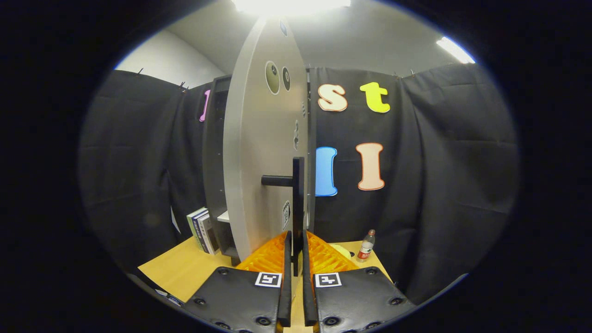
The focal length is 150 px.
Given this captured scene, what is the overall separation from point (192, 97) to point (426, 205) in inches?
67.52

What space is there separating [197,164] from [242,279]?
0.98 metres

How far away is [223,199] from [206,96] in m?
0.82

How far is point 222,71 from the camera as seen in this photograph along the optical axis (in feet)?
5.51

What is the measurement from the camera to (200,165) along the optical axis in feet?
2.65

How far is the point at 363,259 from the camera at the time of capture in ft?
1.87

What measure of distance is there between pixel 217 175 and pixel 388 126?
0.94 meters

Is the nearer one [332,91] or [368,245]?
[368,245]

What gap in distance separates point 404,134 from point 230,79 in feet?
3.06

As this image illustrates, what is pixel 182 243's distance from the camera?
58.1 centimetres

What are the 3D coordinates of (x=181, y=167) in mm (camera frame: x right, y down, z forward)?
(-803, -38, 799)

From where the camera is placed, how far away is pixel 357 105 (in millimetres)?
791

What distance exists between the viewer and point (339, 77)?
2.627 ft

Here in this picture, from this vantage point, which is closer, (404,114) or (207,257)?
(207,257)

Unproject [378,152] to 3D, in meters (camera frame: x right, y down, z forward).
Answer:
(0.446, -0.132, 0.779)

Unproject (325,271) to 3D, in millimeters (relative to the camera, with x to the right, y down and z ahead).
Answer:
(16, 68, 72)

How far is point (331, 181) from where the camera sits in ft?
2.70

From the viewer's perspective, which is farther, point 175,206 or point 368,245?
point 175,206

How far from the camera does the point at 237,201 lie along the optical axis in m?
0.10

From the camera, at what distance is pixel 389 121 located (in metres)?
0.76

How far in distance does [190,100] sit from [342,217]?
140.7cm
